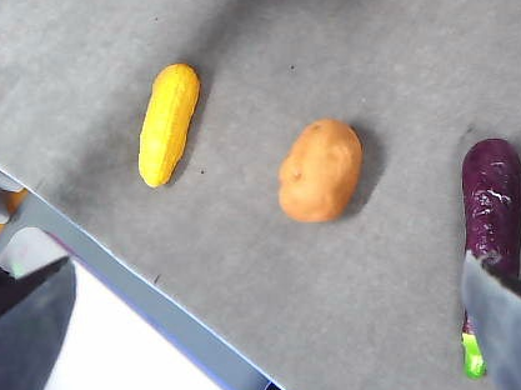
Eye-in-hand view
Prompt: I need the distance from the fingertips to the eggplant. No need to be exact. Reply in plain English.
Response: About 310 millimeters straight-line.

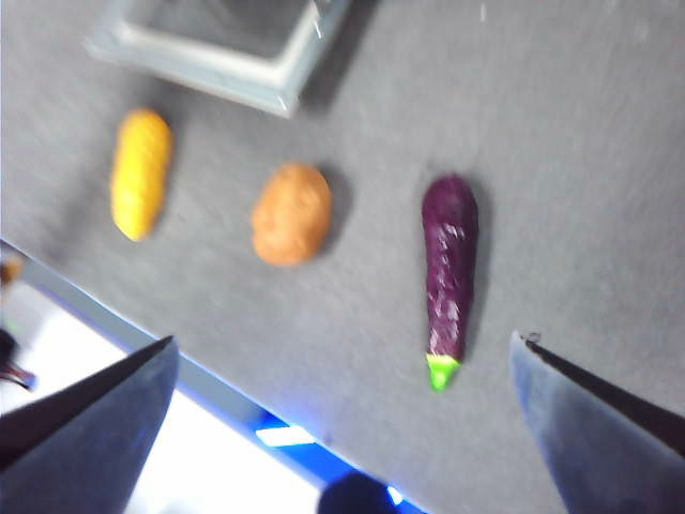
Prompt: I need the distance from the fingertips to the eggplant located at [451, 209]. No need to be exact. Reply in plain English.
Response: About 254 millimeters straight-line.

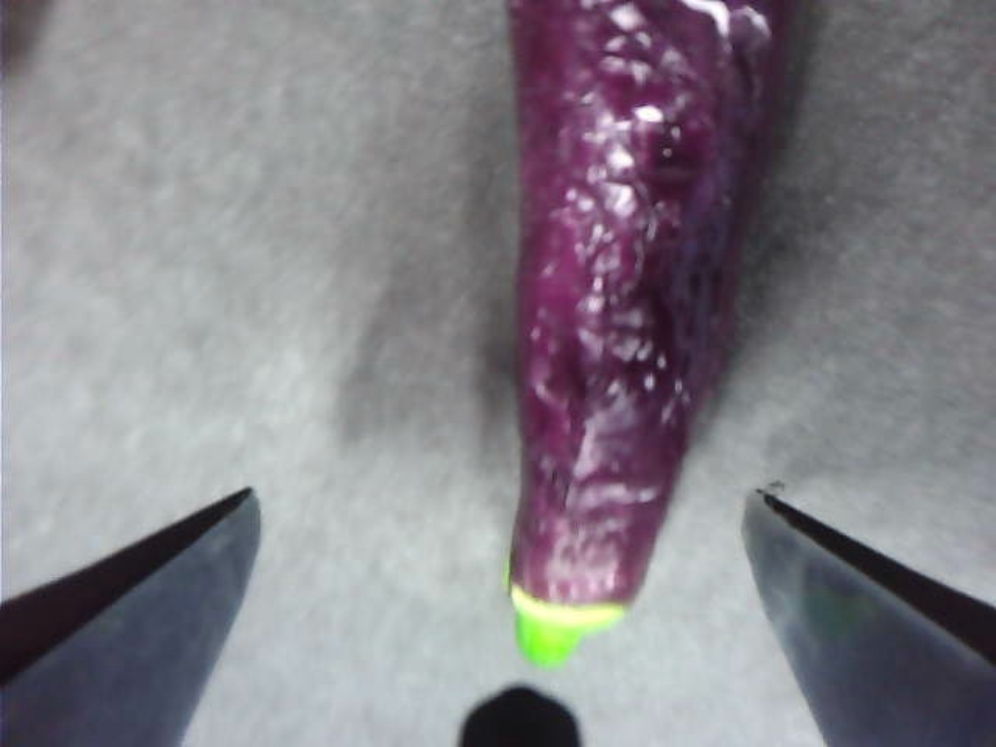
Prompt: I need the distance from the fingertips to the eggplant. No need to be exact. Reply in plain English.
Response: About 77 millimeters straight-line.

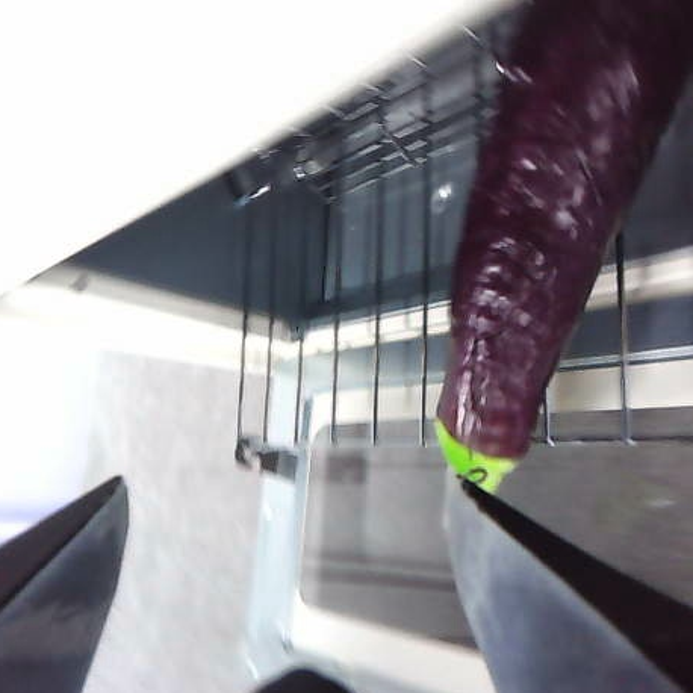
Prompt: I need the distance from the fingertips to the eggplant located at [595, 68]. No need to be exact. Reply in plain English.
Response: About 114 millimeters straight-line.

